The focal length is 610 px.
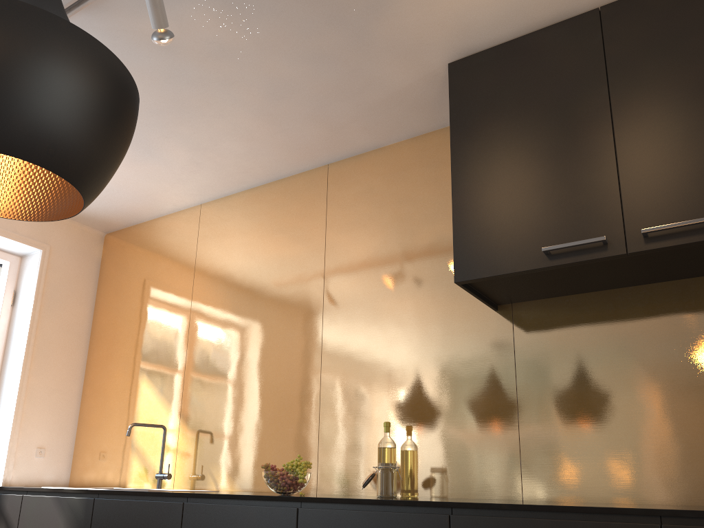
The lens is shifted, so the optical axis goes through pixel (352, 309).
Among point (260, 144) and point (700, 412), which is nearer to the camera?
point (700, 412)

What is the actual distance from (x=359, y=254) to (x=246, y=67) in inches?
43.9

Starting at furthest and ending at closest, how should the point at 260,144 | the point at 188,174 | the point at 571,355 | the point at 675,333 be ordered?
the point at 188,174
the point at 260,144
the point at 571,355
the point at 675,333

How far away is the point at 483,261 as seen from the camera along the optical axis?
2416 millimetres

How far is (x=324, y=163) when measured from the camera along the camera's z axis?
3.65 meters

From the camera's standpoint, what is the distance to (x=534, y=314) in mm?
2740

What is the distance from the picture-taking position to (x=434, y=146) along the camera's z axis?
3266mm

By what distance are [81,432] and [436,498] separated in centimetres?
290

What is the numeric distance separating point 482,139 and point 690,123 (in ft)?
2.53

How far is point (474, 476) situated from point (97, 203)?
3.15 metres

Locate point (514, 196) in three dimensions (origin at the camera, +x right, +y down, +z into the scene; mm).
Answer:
(645, -447, 2412)

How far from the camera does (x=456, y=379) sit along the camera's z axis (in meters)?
2.87

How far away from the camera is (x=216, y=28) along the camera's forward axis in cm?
258

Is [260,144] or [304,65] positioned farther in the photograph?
[260,144]

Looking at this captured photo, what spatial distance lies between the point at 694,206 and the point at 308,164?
7.28 feet

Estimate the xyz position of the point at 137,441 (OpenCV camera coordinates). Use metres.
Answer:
(-1.40, 0.86, 3.97)

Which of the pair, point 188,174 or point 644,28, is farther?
point 188,174

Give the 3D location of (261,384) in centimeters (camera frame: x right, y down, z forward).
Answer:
(-52, 43, 352)

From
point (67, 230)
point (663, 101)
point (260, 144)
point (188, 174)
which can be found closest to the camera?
point (663, 101)

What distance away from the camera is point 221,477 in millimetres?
3505

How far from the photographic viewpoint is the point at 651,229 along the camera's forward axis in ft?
6.77

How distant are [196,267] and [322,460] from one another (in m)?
1.67

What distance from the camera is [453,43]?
2.64m
